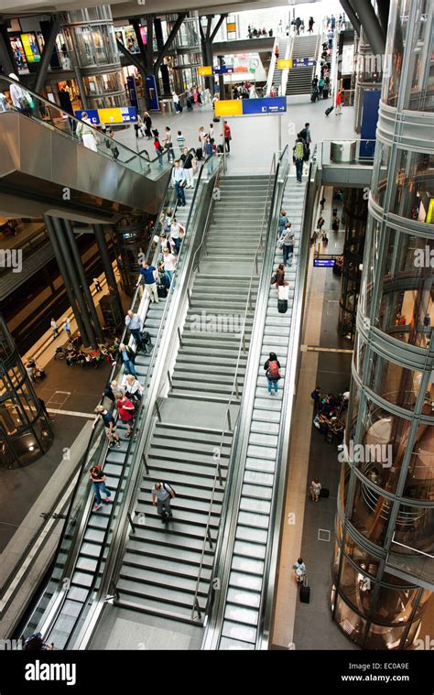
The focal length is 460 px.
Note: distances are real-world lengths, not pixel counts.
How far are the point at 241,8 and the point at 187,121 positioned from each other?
30.3ft

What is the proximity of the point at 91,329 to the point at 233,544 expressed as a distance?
12.2 metres

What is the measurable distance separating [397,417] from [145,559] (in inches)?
233

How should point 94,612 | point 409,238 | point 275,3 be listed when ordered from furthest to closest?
point 275,3 > point 94,612 > point 409,238

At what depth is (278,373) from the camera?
1059cm

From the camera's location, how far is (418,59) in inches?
209

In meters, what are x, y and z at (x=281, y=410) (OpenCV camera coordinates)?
(1.48, 1.45, 10.60)

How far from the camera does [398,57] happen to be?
555 cm

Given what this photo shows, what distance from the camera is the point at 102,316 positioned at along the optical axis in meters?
21.2

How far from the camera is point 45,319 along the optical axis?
873 inches

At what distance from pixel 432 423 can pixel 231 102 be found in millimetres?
12781

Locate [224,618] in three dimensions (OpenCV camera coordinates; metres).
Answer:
(0.15, 5.06, 8.61)

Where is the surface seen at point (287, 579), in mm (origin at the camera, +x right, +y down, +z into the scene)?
(1634, 5402, 10750)

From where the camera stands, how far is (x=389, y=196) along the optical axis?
597 cm

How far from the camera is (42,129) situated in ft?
32.7

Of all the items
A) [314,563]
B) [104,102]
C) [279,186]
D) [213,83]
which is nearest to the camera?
[314,563]

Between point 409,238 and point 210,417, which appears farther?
point 210,417

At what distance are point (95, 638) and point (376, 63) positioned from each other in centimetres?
1739

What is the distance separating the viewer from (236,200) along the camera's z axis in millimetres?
15648

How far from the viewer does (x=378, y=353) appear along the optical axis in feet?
21.9

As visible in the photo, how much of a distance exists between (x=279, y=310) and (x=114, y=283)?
10221 millimetres

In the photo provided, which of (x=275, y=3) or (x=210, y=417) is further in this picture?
(x=275, y=3)

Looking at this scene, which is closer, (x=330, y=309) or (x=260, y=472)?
(x=260, y=472)
